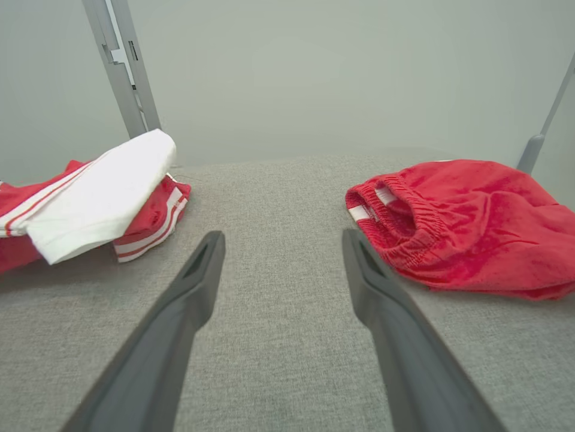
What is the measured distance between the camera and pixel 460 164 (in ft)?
0.968

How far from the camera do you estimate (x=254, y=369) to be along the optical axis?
0.170m

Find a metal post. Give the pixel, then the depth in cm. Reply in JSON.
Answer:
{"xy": [123, 66], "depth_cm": 57.5}

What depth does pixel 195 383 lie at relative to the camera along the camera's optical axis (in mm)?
163

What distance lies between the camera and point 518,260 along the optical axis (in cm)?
19.5

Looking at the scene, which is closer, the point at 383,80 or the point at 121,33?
the point at 121,33

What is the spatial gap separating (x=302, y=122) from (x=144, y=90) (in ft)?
1.169

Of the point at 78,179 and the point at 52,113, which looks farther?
the point at 52,113

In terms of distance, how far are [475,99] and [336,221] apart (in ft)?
2.206

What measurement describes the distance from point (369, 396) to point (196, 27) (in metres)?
0.650

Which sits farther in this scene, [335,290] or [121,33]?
[121,33]

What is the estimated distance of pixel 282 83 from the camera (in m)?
0.642

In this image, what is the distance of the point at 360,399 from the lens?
0.160 meters

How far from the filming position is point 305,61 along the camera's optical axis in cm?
62.3

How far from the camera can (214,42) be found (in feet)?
1.894

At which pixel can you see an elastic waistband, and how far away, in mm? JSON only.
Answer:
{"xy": [426, 222], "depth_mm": 199}

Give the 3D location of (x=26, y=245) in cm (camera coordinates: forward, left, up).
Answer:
(20.2, 19.2, -2.1)

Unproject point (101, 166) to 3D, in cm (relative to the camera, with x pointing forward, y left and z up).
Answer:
(23.9, 15.7, 4.2)

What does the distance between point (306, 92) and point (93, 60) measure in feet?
1.458
